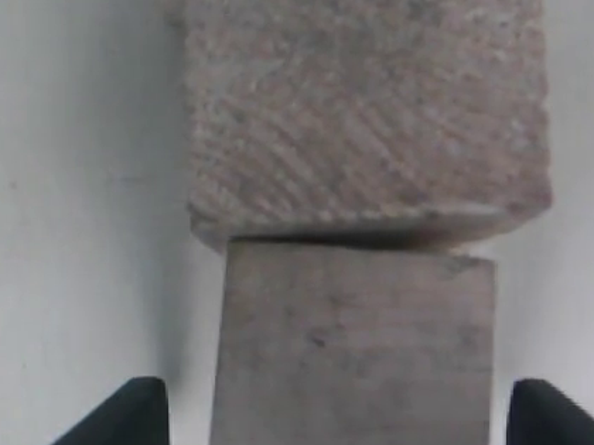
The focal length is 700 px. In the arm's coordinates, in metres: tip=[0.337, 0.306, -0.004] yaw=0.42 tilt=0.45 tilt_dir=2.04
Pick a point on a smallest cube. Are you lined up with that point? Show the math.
Smallest cube: pixel (350, 384)
Going straight down, the gripper lands at: (333, 424)
Gap right in the image ≈ 0.002 m
Gap up in the image ≈ 0.010 m
Image right, in the arm's axes = (cos(yaw), sin(yaw)) = (cos(0.42), sin(0.42)) = (0.913, 0.408)
Image up, in the arm's axes = (-sin(yaw), cos(yaw)) = (-0.408, 0.913)
Move = gap right × image right + gap up × image up = 0.002 × (0.913, 0.408) + 0.010 × (-0.408, 0.913) = (-0.002, 0.010) m
Goal = tip + move = (0.337, 0.306) + (-0.002, 0.010) = (0.335, 0.316) m
Length of the move = √((-0.002)² + 0.010²) = 0.010 m
Lined up (within 0.02 m)? 0.010 < 0.02, so yes
